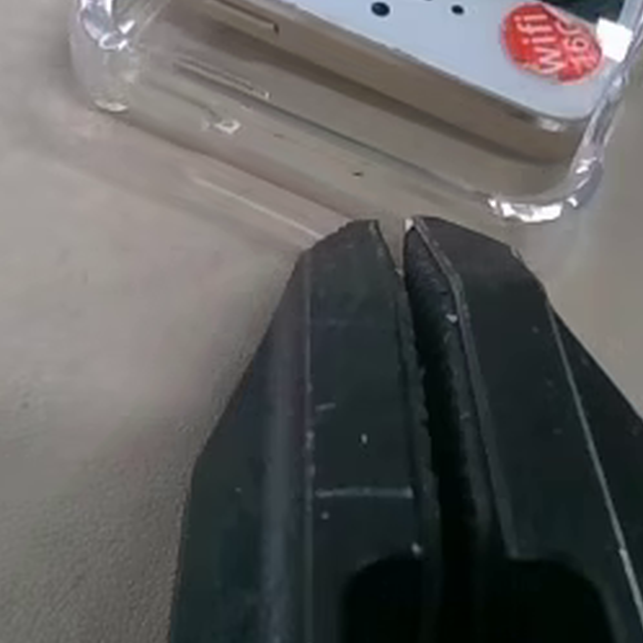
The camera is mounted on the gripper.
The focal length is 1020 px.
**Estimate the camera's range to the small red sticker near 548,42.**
Roughly 10.7 cm.

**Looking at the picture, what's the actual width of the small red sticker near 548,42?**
Roughly 1.1 cm.

